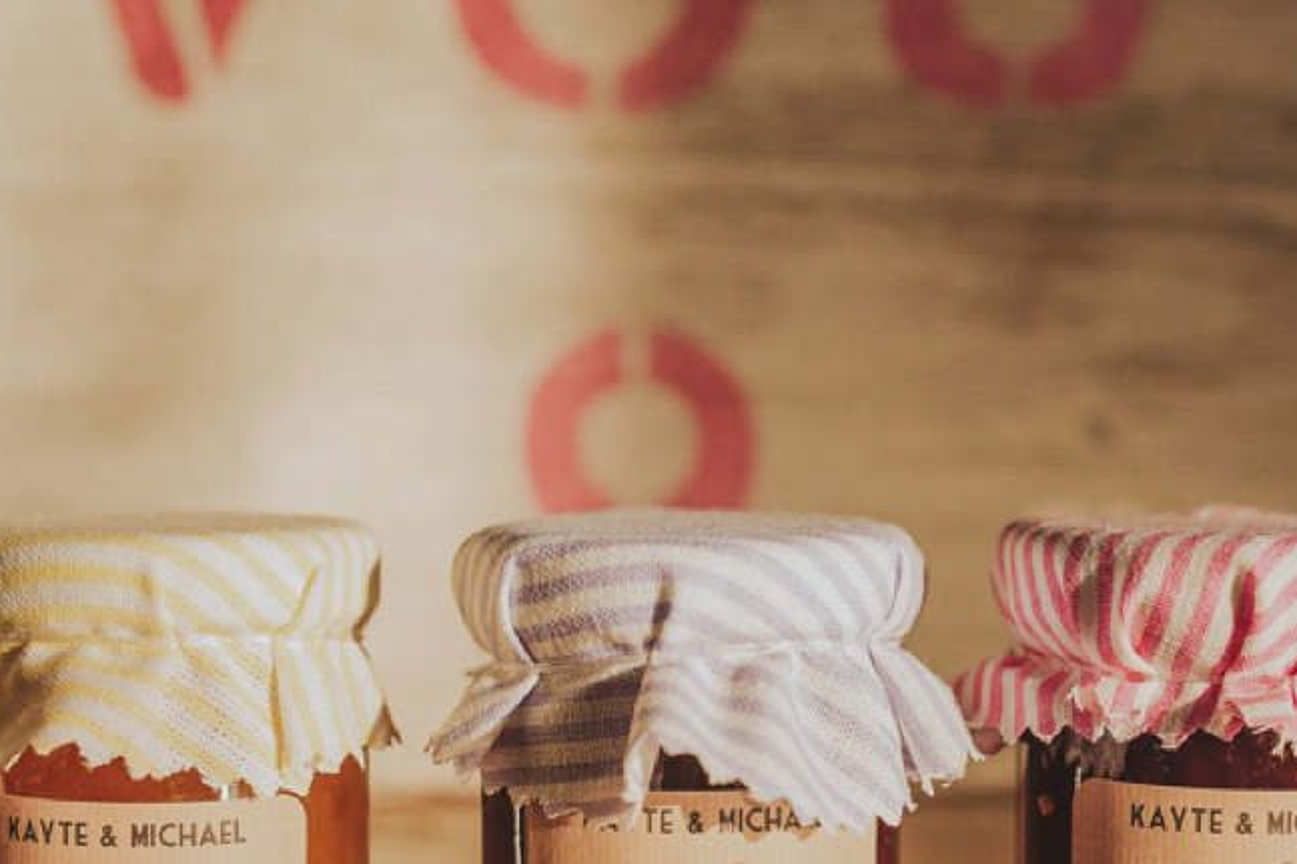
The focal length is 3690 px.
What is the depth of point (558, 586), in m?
0.385
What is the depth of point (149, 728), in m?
0.385
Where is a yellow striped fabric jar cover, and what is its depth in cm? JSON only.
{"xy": [153, 650], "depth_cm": 39.0}
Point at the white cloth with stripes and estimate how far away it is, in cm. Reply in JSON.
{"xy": [700, 664], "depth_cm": 38.1}
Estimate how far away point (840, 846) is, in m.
0.388
